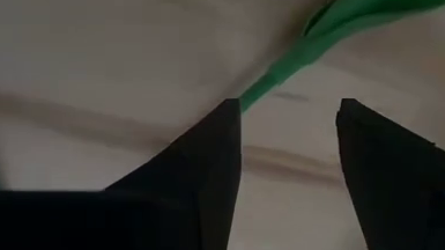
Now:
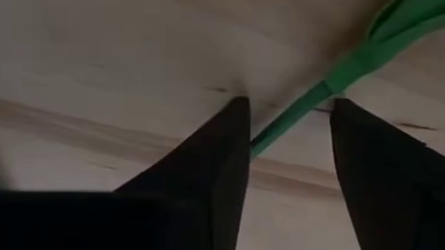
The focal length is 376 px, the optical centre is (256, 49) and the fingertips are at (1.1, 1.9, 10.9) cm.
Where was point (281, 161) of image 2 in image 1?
[265, 147]
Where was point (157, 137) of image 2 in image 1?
[144, 125]
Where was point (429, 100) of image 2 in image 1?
[375, 82]
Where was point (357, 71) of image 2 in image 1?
[295, 64]
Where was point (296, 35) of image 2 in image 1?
[256, 27]
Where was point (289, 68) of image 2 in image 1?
[250, 56]
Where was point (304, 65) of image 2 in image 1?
[260, 54]
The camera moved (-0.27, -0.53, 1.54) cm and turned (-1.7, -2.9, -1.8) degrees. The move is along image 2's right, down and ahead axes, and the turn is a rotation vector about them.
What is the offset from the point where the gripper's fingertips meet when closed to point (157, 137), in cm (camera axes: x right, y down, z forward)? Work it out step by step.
Match in image 1: (144, 125)
Lens distortion: small
With the camera's turn undone = (144, 125) rotated by (1.7, 2.9, 1.8) degrees = (163, 109)
Parallax in y = 109 − 137 = -28 px
Pixels from centre = 109 − 49 = 60 px
Depth = (focal length × move down − pixels from centre × move ahead) / parallax = (376 × (-0.53) − 60 × 1.54) / (-28) = (-199.28 − 92.4) / (-28) = -291.68 / (-28) = 10.4 cm
Right of the camera = (x − centre x) × depth / focal length = (157 − 256) × 10.4 / 376 = -2.7 cm
Down from the camera = (y − centre y) × depth / focal length = (137 − 49) × 10.4 / 376 = 2.4 cm
Offset = (right, down, depth) − fingertips = (-2.7, 2.4, 10.4) − (1.1, 1.9, 10.9) = (-3.8, 0.5, -0.5) cm
Would the fingertips close on that exact spot? maybe
